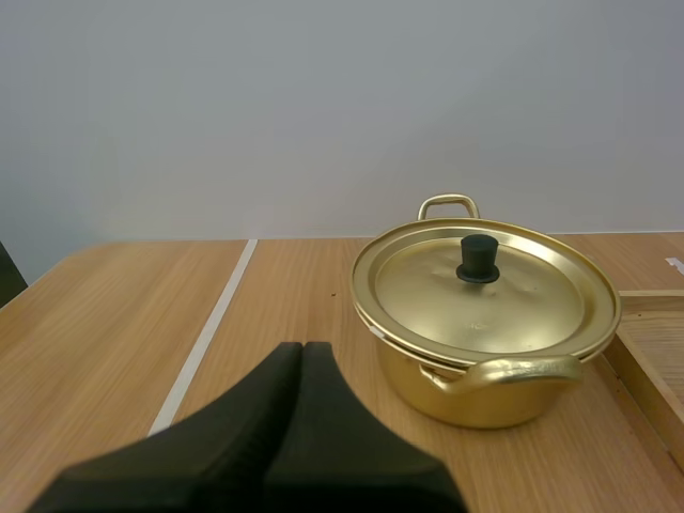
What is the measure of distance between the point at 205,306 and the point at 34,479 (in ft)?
0.570

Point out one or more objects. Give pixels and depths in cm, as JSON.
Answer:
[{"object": "pot", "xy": [486, 385], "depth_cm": 20.2}]

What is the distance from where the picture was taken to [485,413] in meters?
0.240

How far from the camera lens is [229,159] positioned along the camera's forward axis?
448 millimetres

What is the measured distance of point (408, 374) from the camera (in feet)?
0.818

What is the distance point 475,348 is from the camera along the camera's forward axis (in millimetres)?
219

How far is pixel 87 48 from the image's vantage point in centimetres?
39.4

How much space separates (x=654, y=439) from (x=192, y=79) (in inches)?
18.40

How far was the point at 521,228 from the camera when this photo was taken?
319 mm

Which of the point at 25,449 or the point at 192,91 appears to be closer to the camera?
the point at 25,449

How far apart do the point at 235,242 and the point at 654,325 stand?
0.418 m

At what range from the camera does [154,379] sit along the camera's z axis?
30.6cm

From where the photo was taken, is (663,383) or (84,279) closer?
(663,383)

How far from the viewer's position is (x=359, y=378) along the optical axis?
0.300 m

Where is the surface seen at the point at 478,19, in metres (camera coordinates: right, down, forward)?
(0.114, -0.209, 0.364)

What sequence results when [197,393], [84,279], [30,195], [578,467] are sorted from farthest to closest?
[30,195], [84,279], [197,393], [578,467]

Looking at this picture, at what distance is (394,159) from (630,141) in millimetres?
238

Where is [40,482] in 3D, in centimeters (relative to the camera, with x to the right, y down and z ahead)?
(-17.9, 13.1, 23.8)
